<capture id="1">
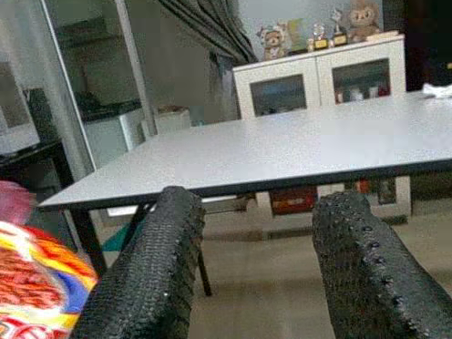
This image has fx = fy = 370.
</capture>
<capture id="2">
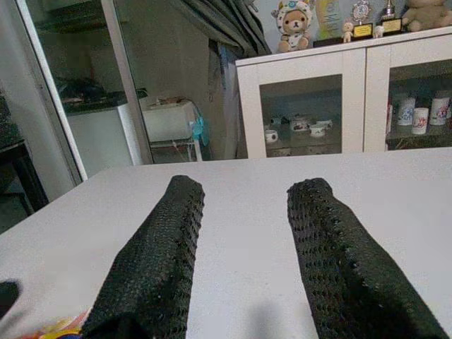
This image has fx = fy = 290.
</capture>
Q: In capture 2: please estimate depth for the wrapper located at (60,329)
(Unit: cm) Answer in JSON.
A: {"result_cm": 22.1}
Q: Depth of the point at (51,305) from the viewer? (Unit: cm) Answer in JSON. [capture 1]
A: {"result_cm": 19.7}
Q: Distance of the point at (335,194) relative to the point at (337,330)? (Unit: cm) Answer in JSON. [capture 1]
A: {"result_cm": 3.3}
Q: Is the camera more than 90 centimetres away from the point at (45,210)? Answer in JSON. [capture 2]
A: {"result": false}
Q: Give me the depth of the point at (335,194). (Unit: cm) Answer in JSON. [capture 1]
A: {"result_cm": 9.7}
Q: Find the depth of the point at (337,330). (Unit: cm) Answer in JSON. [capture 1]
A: {"result_cm": 8.4}
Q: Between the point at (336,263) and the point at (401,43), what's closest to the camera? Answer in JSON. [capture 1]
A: {"result": "point at (336,263)"}
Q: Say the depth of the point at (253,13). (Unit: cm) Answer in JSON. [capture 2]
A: {"result_cm": 96.7}
